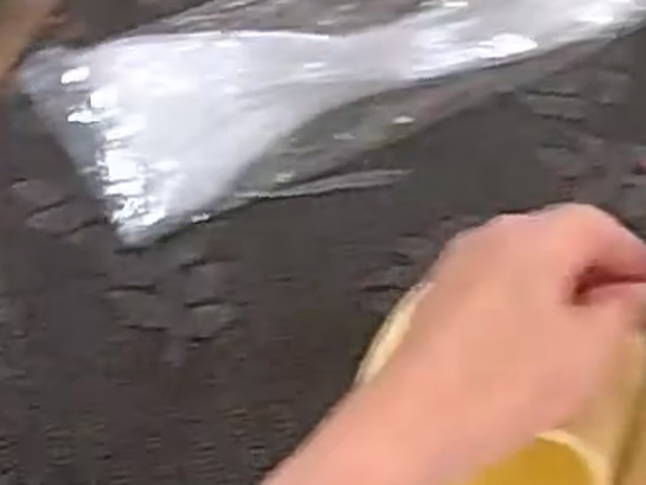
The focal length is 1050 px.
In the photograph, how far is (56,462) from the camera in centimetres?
45.0

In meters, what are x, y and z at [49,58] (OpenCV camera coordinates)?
(-0.158, -0.106, 0.595)

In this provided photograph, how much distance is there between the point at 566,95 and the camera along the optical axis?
1.905 feet

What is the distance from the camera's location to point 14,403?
46.7cm

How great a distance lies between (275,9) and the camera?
615 mm

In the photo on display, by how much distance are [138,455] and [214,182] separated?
0.152m

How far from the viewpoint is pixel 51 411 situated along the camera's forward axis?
0.466 meters

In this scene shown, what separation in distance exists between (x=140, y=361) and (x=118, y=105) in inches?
5.78

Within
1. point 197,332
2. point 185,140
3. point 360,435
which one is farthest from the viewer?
point 185,140

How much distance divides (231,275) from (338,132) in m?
0.114

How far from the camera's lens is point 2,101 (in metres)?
0.573

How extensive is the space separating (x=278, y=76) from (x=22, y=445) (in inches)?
9.49

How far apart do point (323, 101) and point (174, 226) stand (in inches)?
4.54

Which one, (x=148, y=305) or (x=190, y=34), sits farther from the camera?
(x=190, y=34)

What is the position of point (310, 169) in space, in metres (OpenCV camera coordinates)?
(-0.007, -0.038, 0.549)

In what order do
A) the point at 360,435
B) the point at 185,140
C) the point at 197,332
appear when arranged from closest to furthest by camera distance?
the point at 360,435 < the point at 197,332 < the point at 185,140

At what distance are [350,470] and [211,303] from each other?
0.182 metres

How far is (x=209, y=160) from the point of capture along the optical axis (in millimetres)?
541

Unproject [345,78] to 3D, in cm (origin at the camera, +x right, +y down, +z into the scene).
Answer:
(1.2, -9.1, 58.5)

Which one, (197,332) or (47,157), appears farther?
(47,157)

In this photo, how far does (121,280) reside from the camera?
1.657ft

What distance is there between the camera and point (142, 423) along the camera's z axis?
0.461 meters

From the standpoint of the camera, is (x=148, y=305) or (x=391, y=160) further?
(x=391, y=160)
